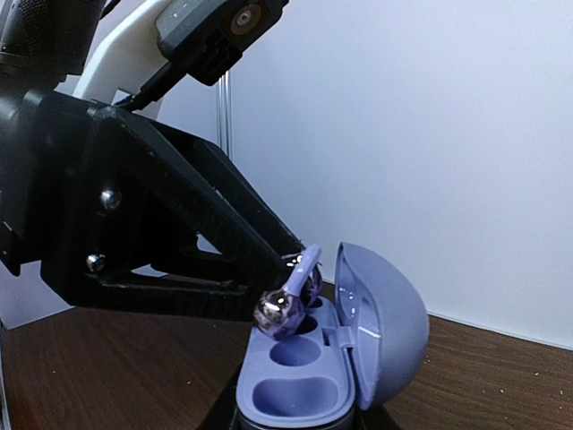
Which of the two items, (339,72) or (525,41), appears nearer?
(525,41)

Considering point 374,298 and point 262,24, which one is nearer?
point 374,298

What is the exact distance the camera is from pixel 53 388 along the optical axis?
31.7cm

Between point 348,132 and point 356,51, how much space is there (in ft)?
0.593

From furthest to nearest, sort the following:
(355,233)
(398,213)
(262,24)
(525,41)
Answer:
(355,233) → (398,213) → (525,41) → (262,24)

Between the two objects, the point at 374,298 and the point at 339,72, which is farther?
the point at 339,72

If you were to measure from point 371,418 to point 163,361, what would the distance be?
0.473 meters

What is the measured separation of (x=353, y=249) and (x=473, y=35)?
565mm

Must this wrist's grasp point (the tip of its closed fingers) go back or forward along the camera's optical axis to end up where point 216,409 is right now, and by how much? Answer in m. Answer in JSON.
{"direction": "back", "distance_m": 0.026}

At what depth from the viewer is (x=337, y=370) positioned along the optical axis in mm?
64

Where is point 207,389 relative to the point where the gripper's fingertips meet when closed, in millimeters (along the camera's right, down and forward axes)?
(-123, 201, 287)

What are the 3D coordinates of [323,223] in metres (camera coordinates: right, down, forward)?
(0.079, 0.025, 0.724)

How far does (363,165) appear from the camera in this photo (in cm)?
62.7

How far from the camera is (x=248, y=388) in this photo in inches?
2.41

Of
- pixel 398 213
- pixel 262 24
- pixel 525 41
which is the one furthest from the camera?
pixel 398 213

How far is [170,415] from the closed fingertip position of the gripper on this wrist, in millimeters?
357

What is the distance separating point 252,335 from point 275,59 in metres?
0.771

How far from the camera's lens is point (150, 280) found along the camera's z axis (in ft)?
0.285

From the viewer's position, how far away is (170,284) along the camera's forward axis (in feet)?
0.283

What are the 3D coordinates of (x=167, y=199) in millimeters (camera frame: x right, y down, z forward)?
(-34, -4, 78)

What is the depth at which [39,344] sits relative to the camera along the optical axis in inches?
15.89

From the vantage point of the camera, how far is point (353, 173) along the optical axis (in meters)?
0.647

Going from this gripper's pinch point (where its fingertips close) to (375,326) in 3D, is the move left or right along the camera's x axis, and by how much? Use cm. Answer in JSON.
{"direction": "right", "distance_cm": 1.8}

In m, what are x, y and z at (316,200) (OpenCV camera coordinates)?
(0.062, -0.031, 0.726)

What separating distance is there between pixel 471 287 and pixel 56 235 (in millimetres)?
632

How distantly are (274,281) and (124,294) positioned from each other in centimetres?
4.7

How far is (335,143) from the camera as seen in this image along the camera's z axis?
662mm
